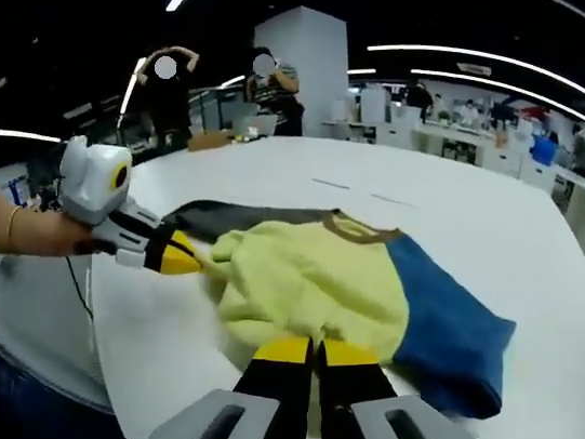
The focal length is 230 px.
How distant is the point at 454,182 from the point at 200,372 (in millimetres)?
690

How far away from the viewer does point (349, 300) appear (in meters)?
0.198

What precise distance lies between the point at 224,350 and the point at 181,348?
0.167ft

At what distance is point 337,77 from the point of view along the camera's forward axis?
10.053ft

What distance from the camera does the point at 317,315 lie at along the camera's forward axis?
184 mm

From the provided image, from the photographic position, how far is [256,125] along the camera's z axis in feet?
5.342

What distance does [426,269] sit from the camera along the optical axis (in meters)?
0.247

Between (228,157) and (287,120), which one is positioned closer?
(228,157)

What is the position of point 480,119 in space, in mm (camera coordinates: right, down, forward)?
(3959, -2261, 3351)

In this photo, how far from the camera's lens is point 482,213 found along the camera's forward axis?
0.359 meters

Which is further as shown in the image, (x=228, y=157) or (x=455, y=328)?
(x=228, y=157)

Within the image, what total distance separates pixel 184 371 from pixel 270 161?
0.730 metres

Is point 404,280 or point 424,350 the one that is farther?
point 404,280

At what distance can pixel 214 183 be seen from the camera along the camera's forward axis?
665mm

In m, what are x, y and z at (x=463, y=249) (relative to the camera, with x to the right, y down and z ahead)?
(0.257, 0.042, 0.276)

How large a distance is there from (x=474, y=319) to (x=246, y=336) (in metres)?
0.224

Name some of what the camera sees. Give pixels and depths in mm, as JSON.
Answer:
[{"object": "blue sleeve", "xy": [446, 327], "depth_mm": 164}]

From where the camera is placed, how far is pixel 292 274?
223mm
